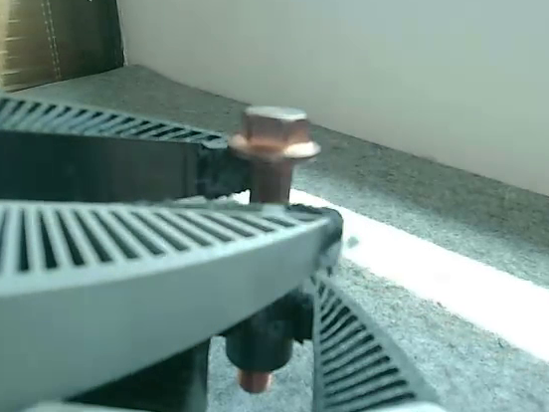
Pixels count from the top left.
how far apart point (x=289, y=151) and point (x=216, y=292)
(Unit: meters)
0.041
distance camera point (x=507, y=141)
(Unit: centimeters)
42.4
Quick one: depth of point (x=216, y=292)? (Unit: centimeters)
7.6
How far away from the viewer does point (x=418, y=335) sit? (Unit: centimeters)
27.4
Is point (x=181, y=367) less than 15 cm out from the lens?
Yep
